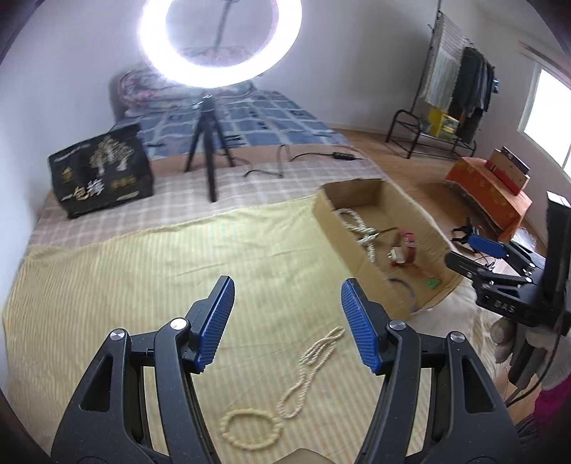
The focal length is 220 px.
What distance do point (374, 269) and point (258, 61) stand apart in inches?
14.70

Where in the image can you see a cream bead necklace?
(302,378)

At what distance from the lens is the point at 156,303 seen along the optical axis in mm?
240

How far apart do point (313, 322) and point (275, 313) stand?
0.050 m

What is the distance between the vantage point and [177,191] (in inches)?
16.10

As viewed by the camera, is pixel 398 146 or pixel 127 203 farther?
pixel 398 146

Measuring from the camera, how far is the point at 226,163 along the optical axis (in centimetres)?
50.4

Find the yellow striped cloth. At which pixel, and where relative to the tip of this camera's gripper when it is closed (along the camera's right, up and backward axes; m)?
(142, 271), offset (-0.210, -0.033, -0.137)

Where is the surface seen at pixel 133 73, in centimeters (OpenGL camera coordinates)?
(-70.4, 70.1, -64.1)

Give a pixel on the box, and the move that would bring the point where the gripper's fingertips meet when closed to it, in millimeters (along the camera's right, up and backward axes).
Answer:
(330, 211), offset (68, 57, -202)

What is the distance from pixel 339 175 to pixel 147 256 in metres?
0.461

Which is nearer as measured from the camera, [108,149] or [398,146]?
[108,149]

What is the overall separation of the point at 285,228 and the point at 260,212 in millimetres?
54

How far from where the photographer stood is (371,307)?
0.086 m

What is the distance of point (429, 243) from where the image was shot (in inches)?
13.43

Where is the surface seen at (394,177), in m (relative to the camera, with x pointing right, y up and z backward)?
(0.726, 0.322, -1.322)

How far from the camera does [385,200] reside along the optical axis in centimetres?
42.5

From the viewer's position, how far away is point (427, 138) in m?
2.010

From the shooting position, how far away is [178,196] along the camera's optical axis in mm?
398
